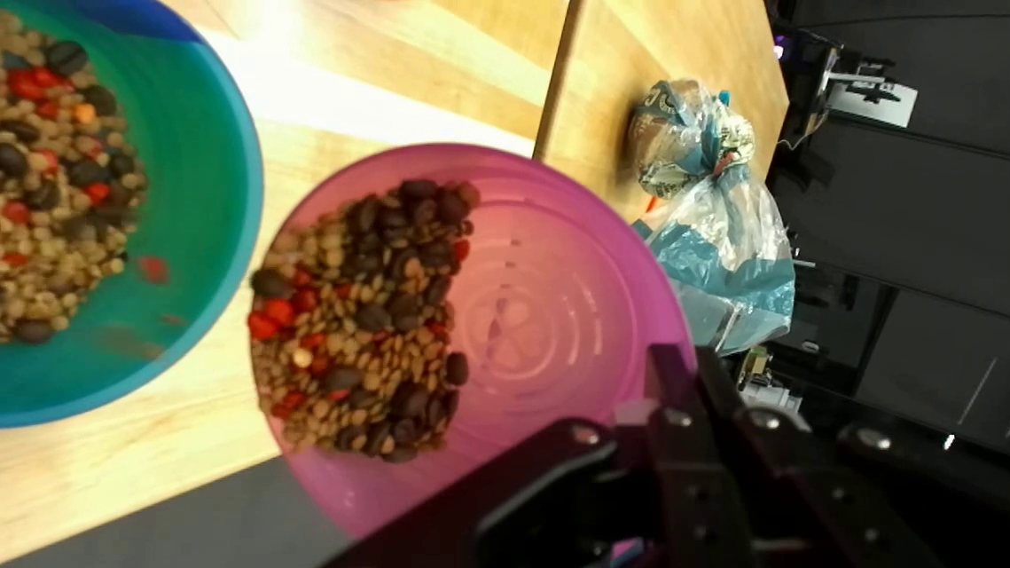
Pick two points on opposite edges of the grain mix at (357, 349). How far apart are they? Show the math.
Actual size ≈ 6.9 cm
Endpoints: (352, 451), (367, 196)
Size in pixels = sqrt((367 - 352)^2 + (451 - 196)^2) = 255 px
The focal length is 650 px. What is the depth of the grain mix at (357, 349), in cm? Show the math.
Distance from the camera = focal length * actual size / size in pixels = 650 * 6.9 / 255 = 17.6 cm
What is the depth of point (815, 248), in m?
5.171
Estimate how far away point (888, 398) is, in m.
5.238
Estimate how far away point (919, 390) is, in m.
5.128
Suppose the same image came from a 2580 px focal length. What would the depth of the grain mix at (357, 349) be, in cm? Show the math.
Distance from the camera = focal length * actual size / size in pixels = 2580 * 6.9 / 255 = 69.8 cm
